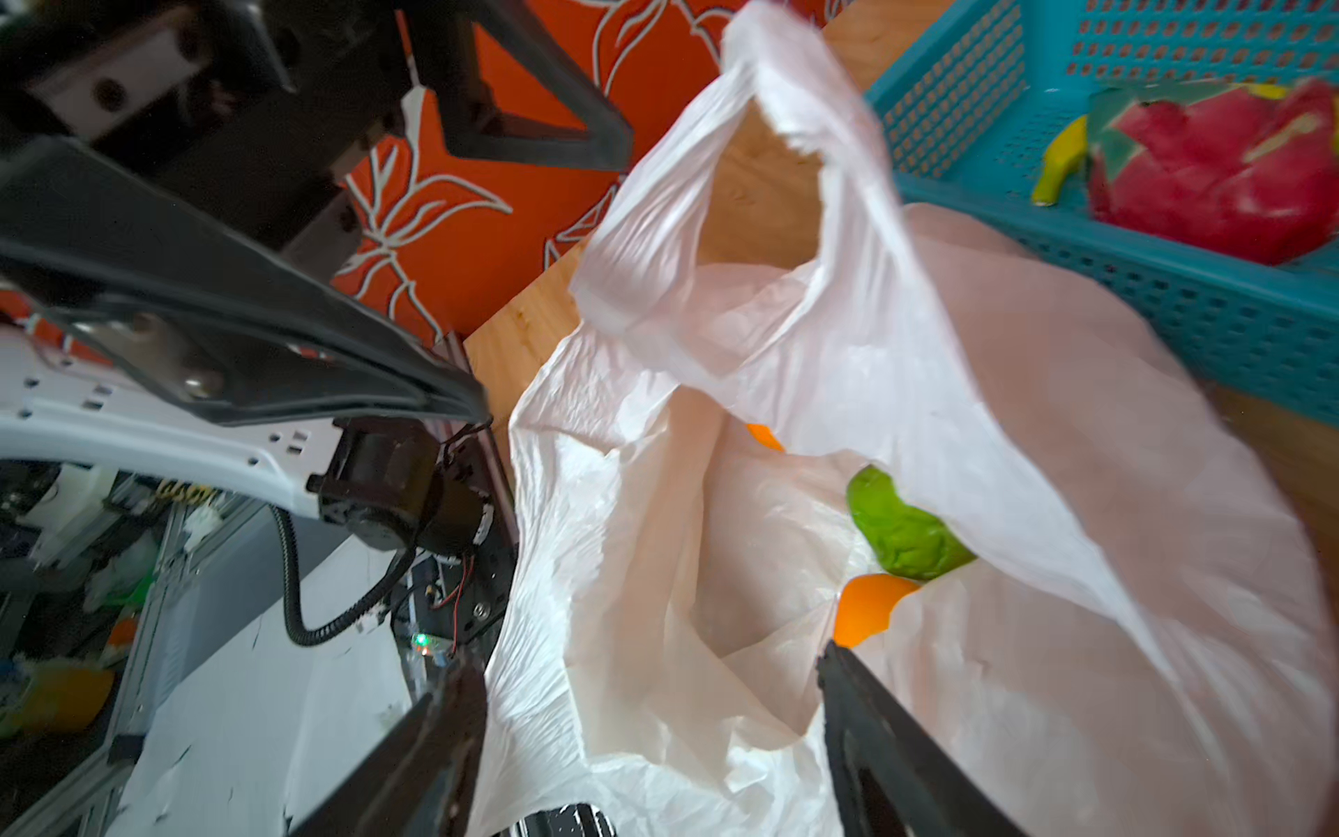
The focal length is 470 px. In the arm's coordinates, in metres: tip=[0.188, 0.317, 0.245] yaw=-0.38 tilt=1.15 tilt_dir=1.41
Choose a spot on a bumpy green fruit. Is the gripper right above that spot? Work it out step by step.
Bumpy green fruit: pixel (902, 533)
Going straight down, the gripper lands at: (830, 733)
Error right in the picture ~ 0.063 m
Error up in the picture ~ 0.078 m
Picture right, in the arm's axes = (cos(yaw), sin(yaw)) = (cos(-0.38), sin(-0.38)) = (0.929, -0.371)
Picture up, in the arm's axes = (-sin(yaw), cos(yaw)) = (0.371, 0.929)
Move = error right * picture right + error up * picture up = 0.063 * (0.929, -0.371) + 0.078 * (0.371, 0.929) = (0.087, 0.049) m
New position = tip + move = (0.188, 0.317) + (0.087, 0.049) = (0.275, 0.366) m
Distance to move = sqrt(0.087**2 + 0.049**2) = 0.100 m
Lined up (within 0.02 m)? 0.100 >= 0.02, so no
